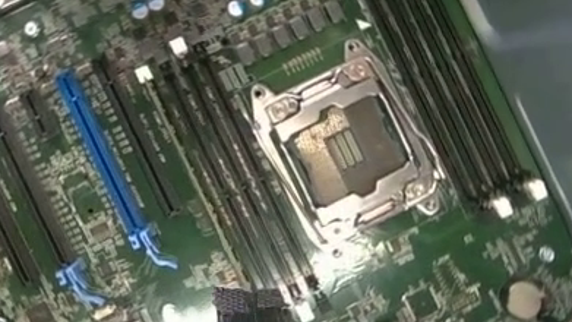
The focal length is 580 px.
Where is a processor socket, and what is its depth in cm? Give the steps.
Location: (350, 154)
Edge pixels: (315, 80), (380, 220)
Apparent size = sqrt((380 - 315)^2 + (220 - 80)^2) = 154 px
Real size: about 8.1 cm
Depth = focal length * real size / apparent size = 580 * 8.1 / 154 = 30.5 cm
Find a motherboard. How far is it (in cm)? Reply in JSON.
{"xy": [269, 110], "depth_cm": 30.2}
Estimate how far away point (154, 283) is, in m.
0.302
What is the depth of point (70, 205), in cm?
30.2
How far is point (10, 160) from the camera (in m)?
0.295
